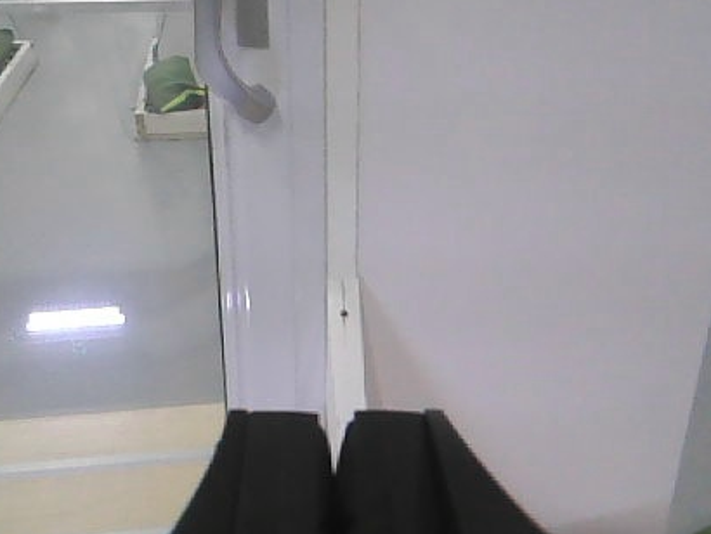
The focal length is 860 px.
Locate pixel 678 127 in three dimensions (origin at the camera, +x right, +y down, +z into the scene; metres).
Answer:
(0.293, -0.127, 0.791)

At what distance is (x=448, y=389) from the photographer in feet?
2.876

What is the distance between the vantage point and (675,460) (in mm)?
959

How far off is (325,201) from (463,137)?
135mm

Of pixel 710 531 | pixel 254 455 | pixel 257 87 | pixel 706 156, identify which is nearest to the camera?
pixel 254 455

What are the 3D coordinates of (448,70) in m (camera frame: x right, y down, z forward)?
(0.079, -0.167, 0.732)

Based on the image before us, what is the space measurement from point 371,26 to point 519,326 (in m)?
0.334

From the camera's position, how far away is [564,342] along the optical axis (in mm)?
875

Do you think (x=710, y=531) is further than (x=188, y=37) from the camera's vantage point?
Yes

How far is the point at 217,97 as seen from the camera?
26.95 inches

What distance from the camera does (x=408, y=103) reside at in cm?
73.9

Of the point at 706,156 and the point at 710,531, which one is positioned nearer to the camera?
the point at 706,156

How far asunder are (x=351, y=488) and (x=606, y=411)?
87.6 centimetres

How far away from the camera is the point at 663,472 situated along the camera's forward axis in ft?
3.176

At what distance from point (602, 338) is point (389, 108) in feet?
1.099

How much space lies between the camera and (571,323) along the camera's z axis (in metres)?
0.867

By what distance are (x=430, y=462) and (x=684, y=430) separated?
922mm

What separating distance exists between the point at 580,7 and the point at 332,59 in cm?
21.3

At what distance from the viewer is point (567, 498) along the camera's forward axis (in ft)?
3.153

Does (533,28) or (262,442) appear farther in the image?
(533,28)

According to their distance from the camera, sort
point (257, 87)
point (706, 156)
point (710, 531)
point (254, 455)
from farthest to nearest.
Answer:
point (710, 531) → point (706, 156) → point (257, 87) → point (254, 455)

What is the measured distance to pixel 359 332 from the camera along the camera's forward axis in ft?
2.714

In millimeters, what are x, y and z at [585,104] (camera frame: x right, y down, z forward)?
(203, -143, 766)
